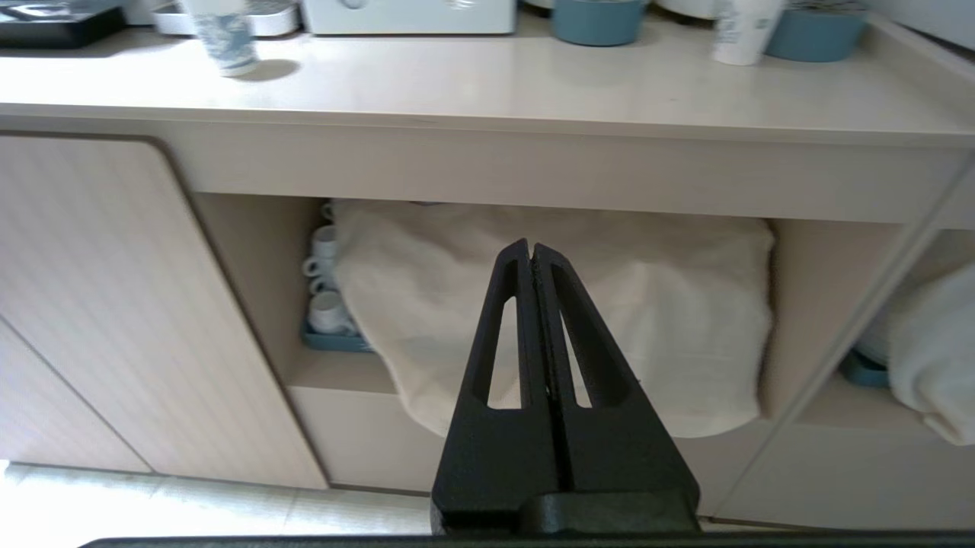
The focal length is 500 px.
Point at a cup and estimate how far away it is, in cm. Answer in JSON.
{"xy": [743, 30], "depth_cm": 55.6}
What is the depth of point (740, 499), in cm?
95.6
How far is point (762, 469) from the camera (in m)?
0.87
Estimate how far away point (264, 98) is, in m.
0.52
